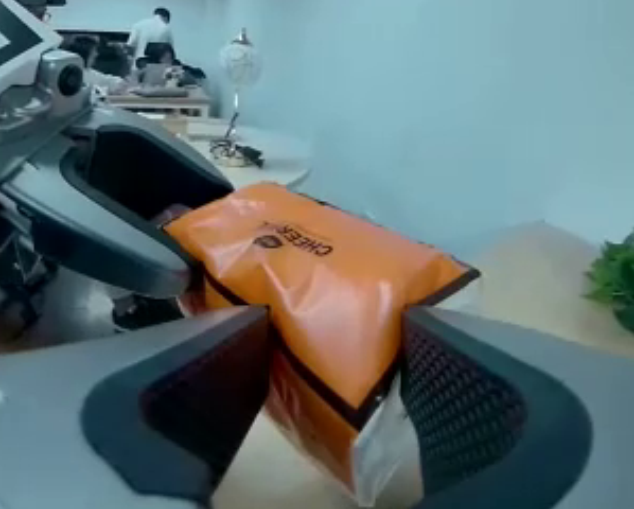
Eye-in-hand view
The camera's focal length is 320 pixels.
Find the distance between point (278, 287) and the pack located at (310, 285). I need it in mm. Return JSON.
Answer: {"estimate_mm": 11}
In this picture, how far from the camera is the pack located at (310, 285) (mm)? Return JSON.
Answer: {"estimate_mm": 111}
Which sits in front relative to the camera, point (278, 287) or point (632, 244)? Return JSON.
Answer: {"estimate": "point (278, 287)"}
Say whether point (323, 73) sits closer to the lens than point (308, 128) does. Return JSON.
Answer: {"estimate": true}
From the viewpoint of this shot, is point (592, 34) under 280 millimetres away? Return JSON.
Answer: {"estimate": false}
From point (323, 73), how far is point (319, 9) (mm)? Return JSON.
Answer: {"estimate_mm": 419}
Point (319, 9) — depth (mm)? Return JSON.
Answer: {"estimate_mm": 1533}
